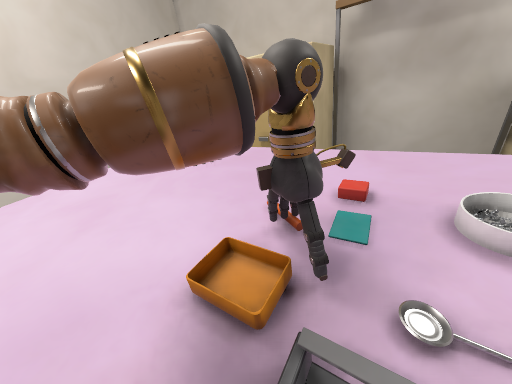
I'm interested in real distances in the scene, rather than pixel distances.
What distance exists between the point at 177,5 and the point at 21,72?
1.820m

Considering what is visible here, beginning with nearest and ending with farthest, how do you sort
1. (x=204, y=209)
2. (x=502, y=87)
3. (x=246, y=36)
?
(x=204, y=209) → (x=502, y=87) → (x=246, y=36)

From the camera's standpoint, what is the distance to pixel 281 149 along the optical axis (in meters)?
0.260

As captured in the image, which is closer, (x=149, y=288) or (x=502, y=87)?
(x=149, y=288)

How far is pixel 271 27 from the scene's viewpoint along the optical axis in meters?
2.083

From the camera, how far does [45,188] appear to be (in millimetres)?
165

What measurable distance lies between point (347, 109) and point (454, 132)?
2.862ft

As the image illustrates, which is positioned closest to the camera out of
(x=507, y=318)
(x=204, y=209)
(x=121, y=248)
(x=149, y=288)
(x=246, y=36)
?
(x=507, y=318)

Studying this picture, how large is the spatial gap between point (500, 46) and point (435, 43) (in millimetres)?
366

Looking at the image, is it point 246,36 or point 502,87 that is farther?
point 246,36

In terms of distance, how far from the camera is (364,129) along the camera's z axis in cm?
206.2

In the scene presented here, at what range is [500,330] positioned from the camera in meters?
0.222

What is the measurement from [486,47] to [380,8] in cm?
77.8

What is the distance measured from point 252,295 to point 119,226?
41.4 centimetres

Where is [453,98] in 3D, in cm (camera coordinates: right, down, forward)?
(155.0, -73.4, 163.6)

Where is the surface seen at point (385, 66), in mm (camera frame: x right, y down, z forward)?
(1095, -1061, 1762)

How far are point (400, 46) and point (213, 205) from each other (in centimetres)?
206.1

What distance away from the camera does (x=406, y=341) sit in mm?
225

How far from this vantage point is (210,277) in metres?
0.337

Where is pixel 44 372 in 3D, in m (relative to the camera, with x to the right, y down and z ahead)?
(-0.253, 0.216, 0.249)

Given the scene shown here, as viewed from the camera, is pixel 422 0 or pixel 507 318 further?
pixel 422 0

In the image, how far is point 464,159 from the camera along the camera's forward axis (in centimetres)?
58.0

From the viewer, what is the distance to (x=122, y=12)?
210.8 cm
